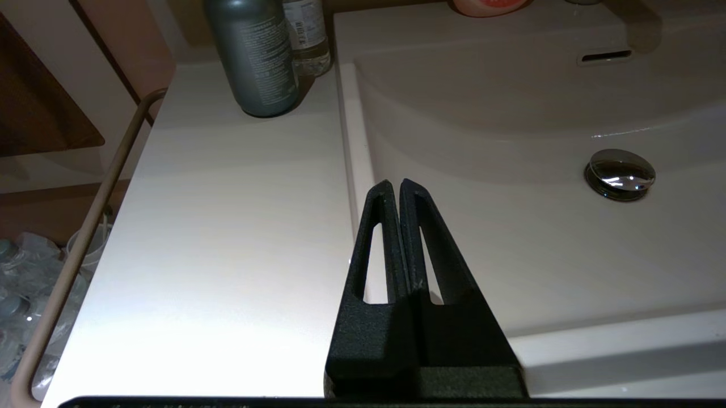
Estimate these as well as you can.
**Question:** Is it the case that the spot at pixel (x=150, y=96) is closer to the camera than the spot at pixel (x=253, y=332)? Yes or no?
**Answer:** no

**Question:** Is it the case that the spot at pixel (x=132, y=18) is closer to the camera than the spot at pixel (x=417, y=58)? Yes or no?
**Answer:** no

**Question:** Work out how far the spot at pixel (x=643, y=58) is from the camera's viewpoint. Answer in cm. Just the number.
**Answer:** 42.8

**Question:** Is the spot at pixel (x=394, y=105) more than 20 cm from where the picture was taken? Yes or no?
**Answer:** yes

**Question:** How far back from the lens is the spot at pixel (x=397, y=147) in cm? Just the number.
**Answer:** 41.2

